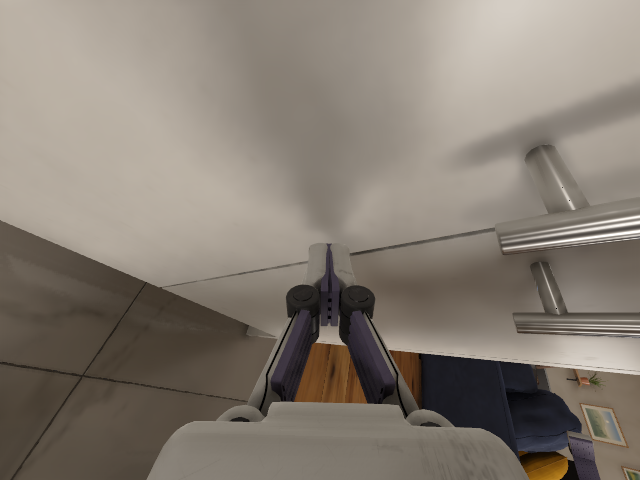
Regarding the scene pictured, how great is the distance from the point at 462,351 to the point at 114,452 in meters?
0.69

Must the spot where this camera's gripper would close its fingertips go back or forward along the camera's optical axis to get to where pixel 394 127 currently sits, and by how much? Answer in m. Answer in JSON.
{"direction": "back", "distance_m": 0.040}

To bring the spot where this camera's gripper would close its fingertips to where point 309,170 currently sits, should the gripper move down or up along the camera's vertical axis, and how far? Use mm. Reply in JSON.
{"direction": "up", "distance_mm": 57}

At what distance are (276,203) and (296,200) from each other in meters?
0.02

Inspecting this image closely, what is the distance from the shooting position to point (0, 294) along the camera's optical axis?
38.4 centimetres

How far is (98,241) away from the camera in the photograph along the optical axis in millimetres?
293

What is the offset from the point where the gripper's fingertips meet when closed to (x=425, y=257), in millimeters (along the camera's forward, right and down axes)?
(33, 73, -6)

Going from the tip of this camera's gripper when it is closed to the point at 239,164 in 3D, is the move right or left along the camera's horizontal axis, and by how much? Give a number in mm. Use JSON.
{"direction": "left", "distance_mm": 52}

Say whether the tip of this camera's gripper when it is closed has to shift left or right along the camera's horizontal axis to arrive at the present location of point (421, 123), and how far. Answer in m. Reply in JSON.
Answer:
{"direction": "right", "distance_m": 0.036}

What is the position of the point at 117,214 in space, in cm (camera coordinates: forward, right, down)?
(21.7, -19.4, -2.4)

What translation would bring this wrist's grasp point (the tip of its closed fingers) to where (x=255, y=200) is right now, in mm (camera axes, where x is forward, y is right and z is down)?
(20, -49, -46)

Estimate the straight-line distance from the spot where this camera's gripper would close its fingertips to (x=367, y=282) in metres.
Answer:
0.10

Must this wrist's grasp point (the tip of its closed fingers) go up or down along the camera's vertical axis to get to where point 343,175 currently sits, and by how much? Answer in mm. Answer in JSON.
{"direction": "up", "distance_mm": 54}

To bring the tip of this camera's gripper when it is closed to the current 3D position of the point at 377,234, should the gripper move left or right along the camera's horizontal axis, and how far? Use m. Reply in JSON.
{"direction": "right", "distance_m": 0.035}

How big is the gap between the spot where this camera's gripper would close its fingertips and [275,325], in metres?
0.42

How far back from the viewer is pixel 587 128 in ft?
0.27

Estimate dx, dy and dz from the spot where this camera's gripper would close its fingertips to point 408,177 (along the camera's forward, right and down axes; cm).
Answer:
(-2.1, 3.9, -5.0)

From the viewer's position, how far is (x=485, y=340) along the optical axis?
11.42 inches

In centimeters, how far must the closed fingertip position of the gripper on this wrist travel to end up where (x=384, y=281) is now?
9.9

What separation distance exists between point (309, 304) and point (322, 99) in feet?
0.28
